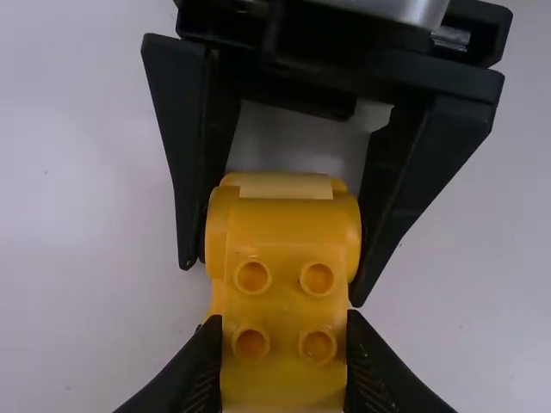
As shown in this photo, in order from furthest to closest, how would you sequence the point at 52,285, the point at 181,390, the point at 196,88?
the point at 52,285
the point at 196,88
the point at 181,390

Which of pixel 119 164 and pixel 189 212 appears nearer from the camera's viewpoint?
pixel 189 212

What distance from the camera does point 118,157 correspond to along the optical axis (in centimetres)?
14.9

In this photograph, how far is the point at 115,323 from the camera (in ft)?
0.44

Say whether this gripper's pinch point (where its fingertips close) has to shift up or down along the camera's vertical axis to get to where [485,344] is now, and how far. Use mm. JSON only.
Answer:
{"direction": "down", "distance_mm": 24}

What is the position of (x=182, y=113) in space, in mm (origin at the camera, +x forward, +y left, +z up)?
(100, 30, 29)

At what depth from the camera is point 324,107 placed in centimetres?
14.3

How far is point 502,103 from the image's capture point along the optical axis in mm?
168

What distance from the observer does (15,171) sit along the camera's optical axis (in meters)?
0.14

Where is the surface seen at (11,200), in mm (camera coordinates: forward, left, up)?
(142, 116, 4)

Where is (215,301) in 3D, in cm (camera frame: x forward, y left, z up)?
(9.9, 2.0, -2.7)

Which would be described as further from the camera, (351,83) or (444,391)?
(444,391)

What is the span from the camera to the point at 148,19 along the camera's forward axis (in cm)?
16.4

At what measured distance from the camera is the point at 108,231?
0.14 meters

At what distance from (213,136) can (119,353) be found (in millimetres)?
94

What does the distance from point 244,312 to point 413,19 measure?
7.4 centimetres

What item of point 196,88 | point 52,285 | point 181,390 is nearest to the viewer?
point 181,390

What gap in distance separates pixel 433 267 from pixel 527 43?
0.13 metres

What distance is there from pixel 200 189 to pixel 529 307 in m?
0.15

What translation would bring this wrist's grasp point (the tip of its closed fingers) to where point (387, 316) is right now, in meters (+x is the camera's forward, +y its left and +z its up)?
(0.049, -0.044, -0.011)

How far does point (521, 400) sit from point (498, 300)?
1.61 inches

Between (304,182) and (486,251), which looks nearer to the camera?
(304,182)

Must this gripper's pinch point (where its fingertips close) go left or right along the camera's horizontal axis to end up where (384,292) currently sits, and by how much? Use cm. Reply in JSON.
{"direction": "right", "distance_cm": 4.4}

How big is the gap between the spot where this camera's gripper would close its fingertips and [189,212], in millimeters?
51

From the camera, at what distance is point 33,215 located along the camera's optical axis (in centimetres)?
14.2

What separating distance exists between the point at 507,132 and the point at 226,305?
0.532ft

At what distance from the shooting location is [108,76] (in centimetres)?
15.7
